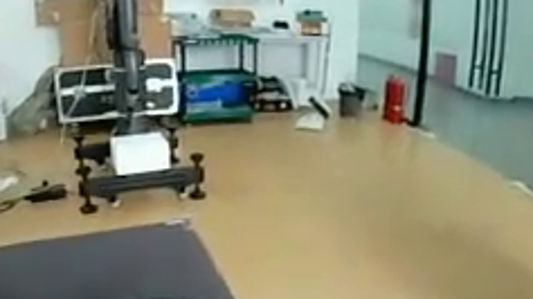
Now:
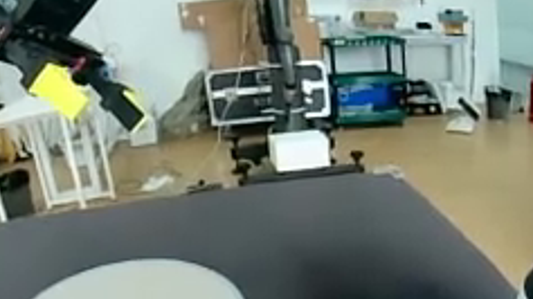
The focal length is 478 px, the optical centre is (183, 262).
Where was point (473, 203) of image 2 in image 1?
[312, 203]
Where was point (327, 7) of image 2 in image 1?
[184, 5]
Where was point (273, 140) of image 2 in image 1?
[114, 142]
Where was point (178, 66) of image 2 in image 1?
[31, 61]
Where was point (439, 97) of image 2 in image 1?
[291, 94]
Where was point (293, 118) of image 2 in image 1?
[135, 120]
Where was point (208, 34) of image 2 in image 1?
[61, 31]
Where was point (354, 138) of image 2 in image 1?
[200, 135]
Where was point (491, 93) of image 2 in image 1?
[344, 91]
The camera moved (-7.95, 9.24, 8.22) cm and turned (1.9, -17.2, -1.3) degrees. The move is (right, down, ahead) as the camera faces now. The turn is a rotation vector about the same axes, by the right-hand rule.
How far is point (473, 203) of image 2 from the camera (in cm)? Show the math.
Same point in image 1: (312, 203)
Lens distortion: too large to triangulate
Depth ≈ 216.2 cm
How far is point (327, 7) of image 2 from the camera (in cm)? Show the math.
Same point in image 1: (184, 5)
Lens distortion: too large to triangulate
Depth ≈ 371.7 cm
